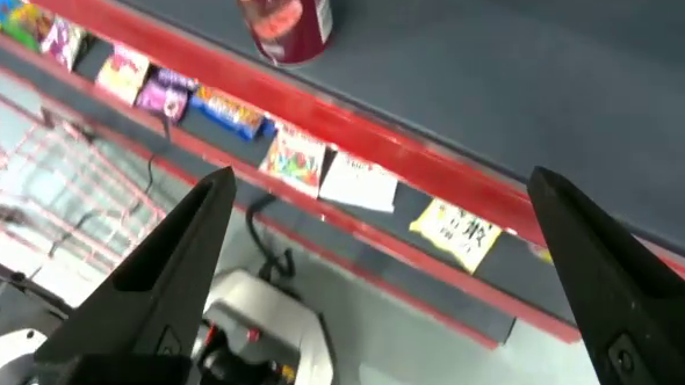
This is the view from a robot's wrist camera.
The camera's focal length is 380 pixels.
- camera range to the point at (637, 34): 285 millimeters
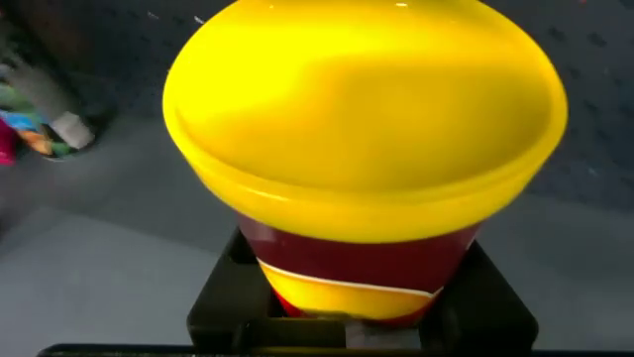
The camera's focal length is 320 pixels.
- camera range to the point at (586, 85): 256 millimeters
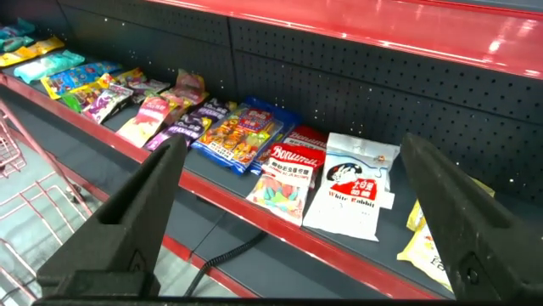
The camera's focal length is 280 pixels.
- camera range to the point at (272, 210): 565 millimeters
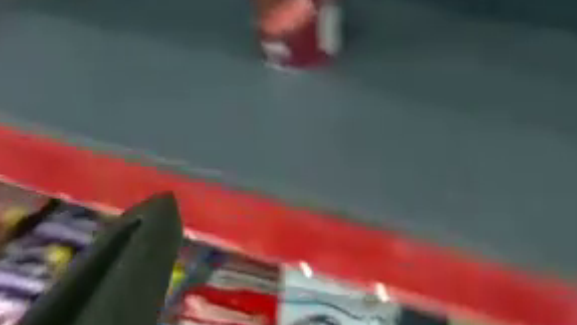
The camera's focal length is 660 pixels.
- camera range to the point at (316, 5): 520 millimeters
